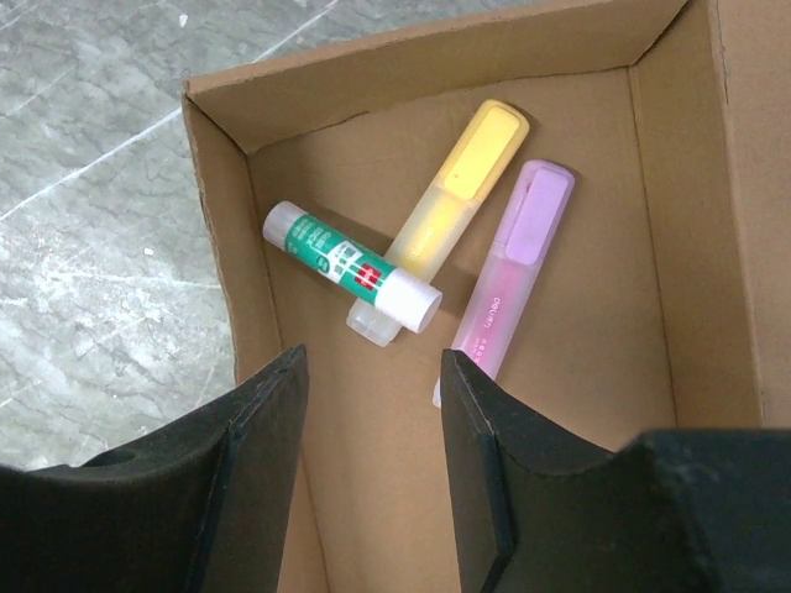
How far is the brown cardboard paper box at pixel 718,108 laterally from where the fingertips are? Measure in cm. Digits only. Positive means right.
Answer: +12
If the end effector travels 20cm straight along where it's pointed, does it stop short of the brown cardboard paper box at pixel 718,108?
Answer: no
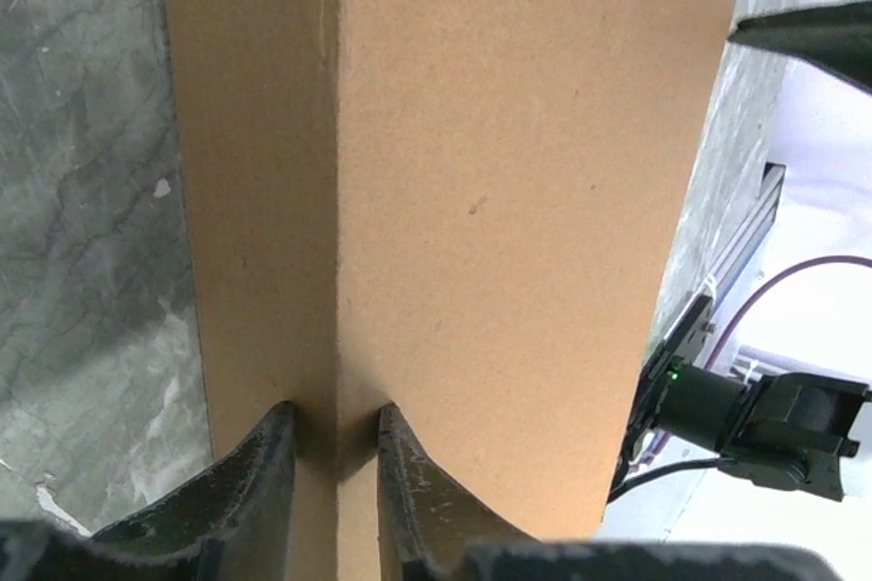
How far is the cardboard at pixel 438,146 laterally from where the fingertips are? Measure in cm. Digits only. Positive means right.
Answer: +2
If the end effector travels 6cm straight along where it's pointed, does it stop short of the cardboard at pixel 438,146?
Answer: no
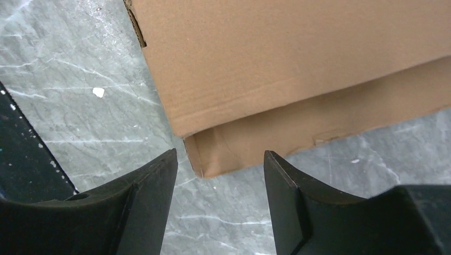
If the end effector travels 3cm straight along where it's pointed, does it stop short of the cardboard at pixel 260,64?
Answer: yes
